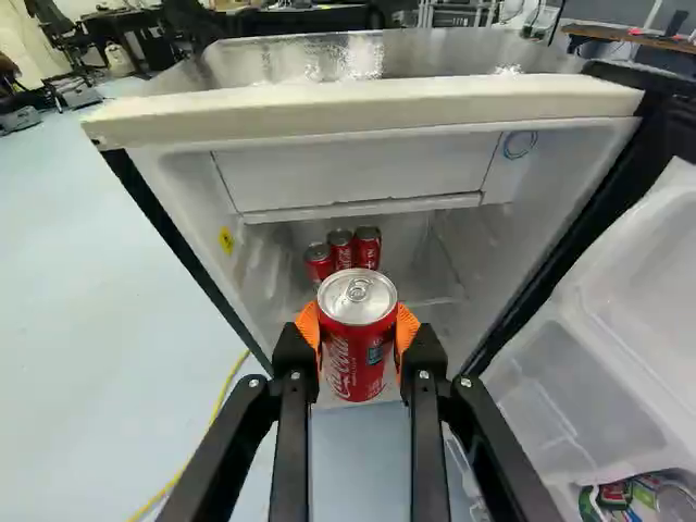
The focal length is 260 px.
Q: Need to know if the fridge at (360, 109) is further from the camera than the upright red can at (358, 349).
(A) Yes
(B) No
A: A
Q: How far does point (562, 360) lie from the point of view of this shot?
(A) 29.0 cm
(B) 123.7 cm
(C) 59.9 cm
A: A
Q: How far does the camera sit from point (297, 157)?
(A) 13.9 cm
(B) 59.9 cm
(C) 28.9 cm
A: C
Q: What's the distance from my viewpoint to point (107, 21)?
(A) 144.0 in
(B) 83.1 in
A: A
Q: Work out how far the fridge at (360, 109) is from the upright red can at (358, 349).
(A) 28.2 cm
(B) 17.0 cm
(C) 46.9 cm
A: B
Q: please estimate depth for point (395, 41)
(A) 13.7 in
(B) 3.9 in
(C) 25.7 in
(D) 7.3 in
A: A
